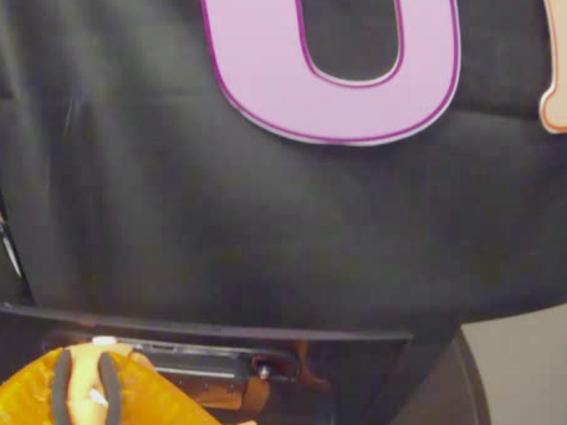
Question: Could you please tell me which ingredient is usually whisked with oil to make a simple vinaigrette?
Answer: Vinegar

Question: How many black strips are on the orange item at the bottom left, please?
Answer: Two

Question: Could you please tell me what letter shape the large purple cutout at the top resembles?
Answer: A letter U

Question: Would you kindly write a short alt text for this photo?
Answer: Colourful cutouts on a dark fabric backdrop, with an orange item at the lower left.

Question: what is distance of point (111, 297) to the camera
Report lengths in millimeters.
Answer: roughly 492 mm

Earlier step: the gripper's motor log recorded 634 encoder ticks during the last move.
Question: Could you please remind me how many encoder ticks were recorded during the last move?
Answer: The log recorded 634 encoder ticks.

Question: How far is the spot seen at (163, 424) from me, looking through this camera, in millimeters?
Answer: roughly 90 mm

